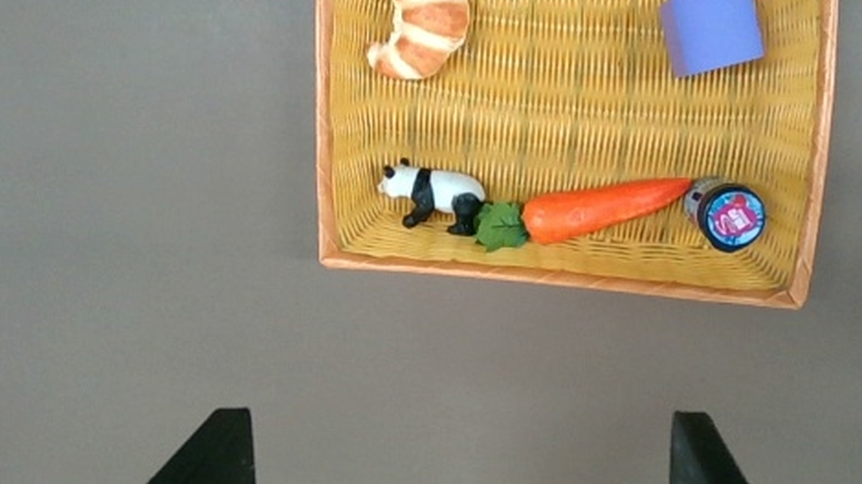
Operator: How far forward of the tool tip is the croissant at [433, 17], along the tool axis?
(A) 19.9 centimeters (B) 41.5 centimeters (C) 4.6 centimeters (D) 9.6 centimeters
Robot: B
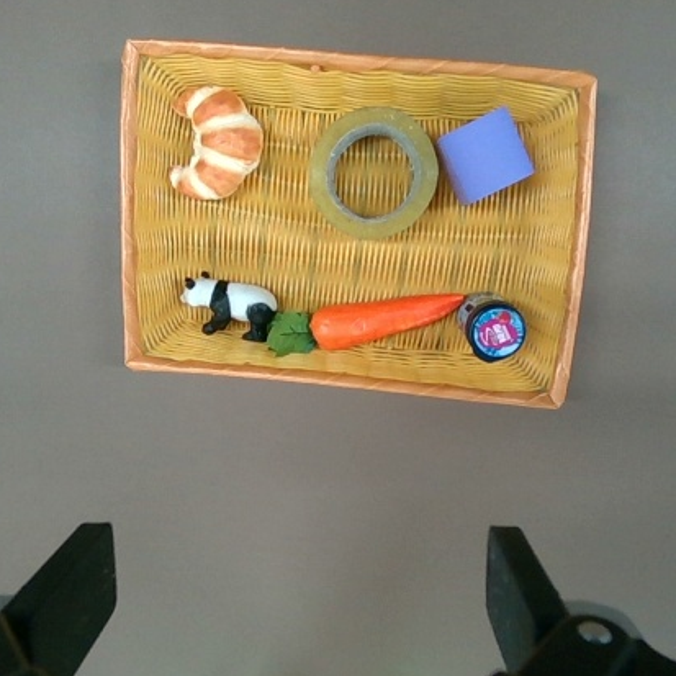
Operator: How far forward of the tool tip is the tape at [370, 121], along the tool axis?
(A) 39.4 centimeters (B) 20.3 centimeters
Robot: A
